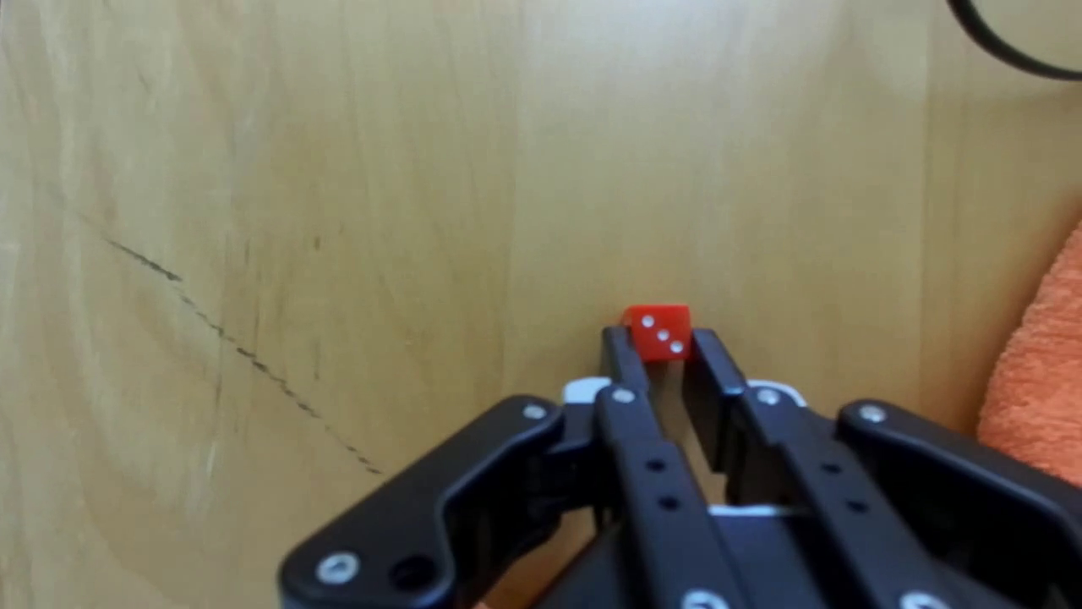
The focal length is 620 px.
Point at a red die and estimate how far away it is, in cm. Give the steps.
Location: (660, 331)
Edges: (630, 333), (691, 333)
Apparent size = 691 - 630 = 61 px
Real size ≈ 1.6 cm
Depth = focal length * real size / apparent size = 620 * 1.6 / 61 = 16.3 cm
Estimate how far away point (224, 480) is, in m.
0.171
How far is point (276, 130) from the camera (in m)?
0.175
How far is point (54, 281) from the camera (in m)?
0.170
